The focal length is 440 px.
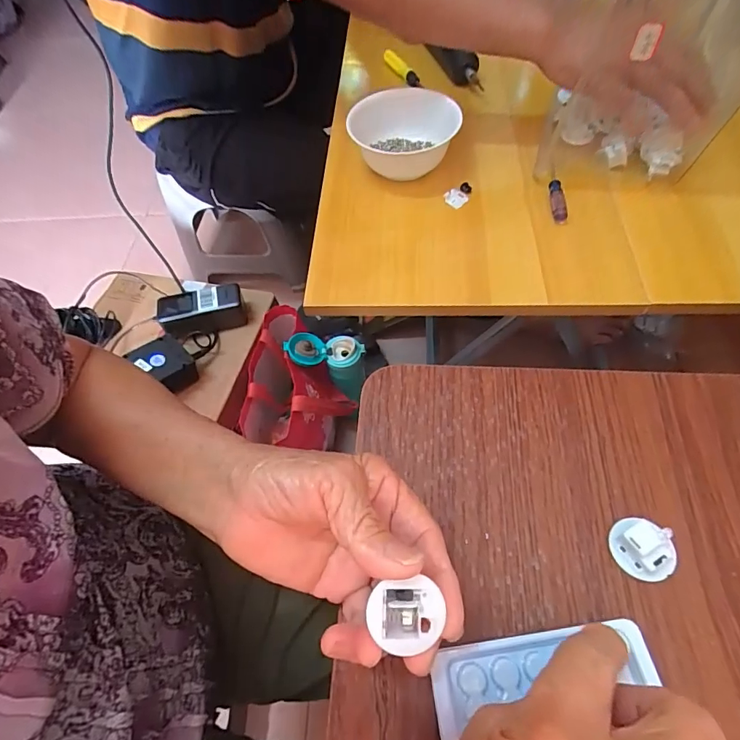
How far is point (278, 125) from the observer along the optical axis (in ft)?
2.525

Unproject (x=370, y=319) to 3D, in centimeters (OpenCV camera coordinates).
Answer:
(0.1, -11.0, 96.6)

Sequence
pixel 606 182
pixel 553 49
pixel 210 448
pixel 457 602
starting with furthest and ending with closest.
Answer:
pixel 606 182
pixel 553 49
pixel 210 448
pixel 457 602

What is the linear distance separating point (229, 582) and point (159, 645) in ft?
0.376

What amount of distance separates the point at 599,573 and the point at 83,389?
1.090 feet

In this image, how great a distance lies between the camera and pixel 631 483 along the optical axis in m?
0.270

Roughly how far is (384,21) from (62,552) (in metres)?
0.608

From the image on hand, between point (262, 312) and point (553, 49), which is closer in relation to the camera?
point (553, 49)

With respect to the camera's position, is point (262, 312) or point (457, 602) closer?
point (457, 602)

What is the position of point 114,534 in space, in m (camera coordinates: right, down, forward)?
(-0.180, 0.116, 0.314)

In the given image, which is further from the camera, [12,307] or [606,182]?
[606,182]

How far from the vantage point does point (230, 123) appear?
2.392 ft

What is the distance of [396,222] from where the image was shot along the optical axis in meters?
0.592

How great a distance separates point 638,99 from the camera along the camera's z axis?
432mm

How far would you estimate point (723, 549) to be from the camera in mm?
247

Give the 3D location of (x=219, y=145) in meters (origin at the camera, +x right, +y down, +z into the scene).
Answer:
(-0.253, -0.378, 0.747)

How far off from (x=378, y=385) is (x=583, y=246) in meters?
0.315

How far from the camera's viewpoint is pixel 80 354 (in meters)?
0.318

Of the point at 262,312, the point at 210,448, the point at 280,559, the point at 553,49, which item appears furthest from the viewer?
the point at 262,312

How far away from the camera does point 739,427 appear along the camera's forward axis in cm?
28.2

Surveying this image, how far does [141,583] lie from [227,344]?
49.3 cm

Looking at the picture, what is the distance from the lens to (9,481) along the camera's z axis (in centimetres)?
20.9
